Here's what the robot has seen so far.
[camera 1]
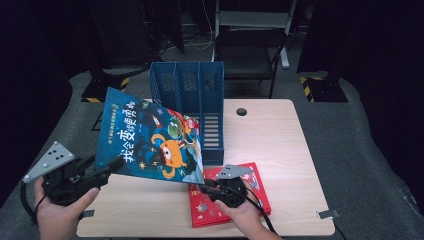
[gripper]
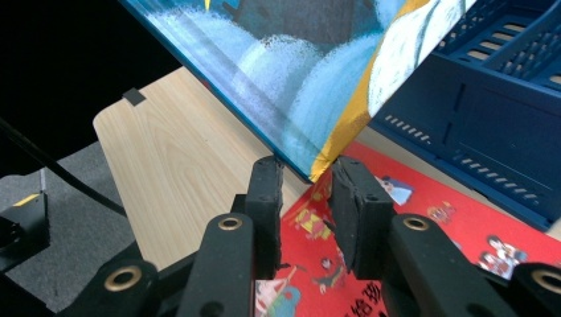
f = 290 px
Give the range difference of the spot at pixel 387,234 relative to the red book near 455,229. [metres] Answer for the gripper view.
-0.102 meters
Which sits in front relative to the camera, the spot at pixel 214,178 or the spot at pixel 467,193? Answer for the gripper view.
The spot at pixel 467,193
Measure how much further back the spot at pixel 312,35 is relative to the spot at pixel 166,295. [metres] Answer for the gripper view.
0.049 meters
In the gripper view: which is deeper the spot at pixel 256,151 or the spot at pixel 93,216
The spot at pixel 93,216
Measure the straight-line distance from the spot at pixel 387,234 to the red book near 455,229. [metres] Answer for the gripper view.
0.132 meters
